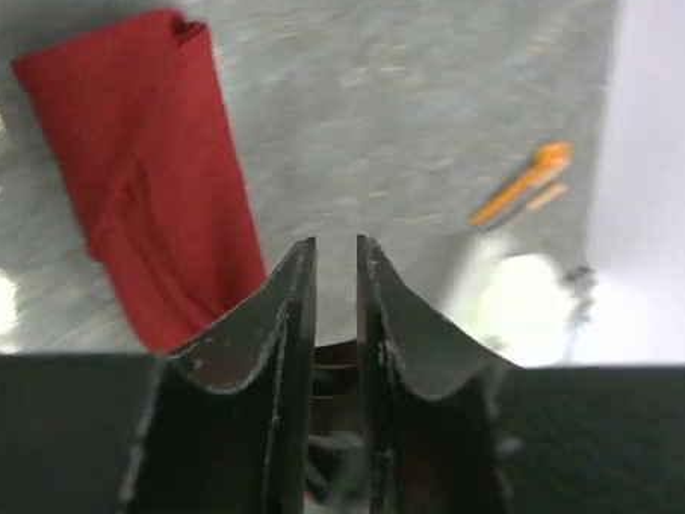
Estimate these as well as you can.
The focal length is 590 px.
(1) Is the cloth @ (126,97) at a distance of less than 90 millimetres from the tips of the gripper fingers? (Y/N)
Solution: N.
